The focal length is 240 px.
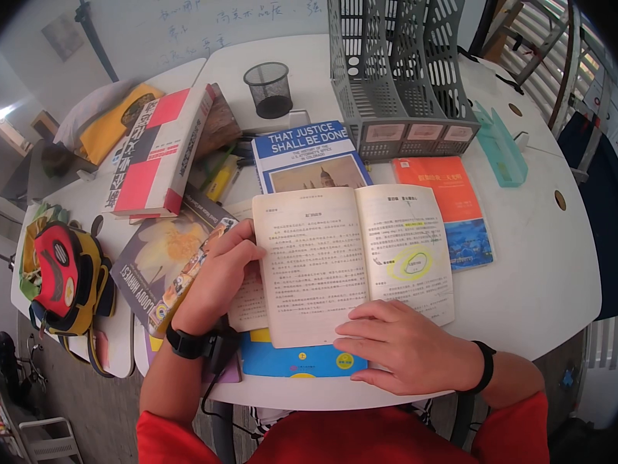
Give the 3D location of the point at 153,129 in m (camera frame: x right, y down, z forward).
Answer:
(-0.291, -0.197, 0.347)

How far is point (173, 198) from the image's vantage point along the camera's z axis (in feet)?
0.994

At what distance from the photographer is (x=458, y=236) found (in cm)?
33.6

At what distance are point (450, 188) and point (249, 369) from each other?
442mm

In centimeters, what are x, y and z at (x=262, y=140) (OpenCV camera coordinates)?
(-8.1, -16.2, 39.2)

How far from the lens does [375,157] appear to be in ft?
1.279

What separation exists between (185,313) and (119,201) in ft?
0.772

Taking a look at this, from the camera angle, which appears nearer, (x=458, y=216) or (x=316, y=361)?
(x=316, y=361)

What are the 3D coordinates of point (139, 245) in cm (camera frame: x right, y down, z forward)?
(-27.3, 2.0, 31.1)

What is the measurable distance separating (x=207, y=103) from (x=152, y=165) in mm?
163

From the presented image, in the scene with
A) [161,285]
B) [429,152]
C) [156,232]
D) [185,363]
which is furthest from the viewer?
[429,152]

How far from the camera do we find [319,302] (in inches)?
11.61

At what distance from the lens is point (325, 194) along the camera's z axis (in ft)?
0.971

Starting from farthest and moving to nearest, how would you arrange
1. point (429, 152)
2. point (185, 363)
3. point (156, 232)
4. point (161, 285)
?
point (429, 152), point (156, 232), point (161, 285), point (185, 363)

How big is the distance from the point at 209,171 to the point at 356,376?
1.407 ft

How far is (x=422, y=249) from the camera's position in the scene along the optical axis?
29.9cm

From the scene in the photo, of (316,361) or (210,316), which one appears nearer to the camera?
(210,316)

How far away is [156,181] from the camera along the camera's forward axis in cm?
30.0

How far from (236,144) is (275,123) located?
0.094m

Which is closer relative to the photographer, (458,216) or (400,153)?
(458,216)

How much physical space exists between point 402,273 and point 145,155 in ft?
1.487

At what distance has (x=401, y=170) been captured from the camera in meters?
0.385

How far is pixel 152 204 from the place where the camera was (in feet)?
0.947
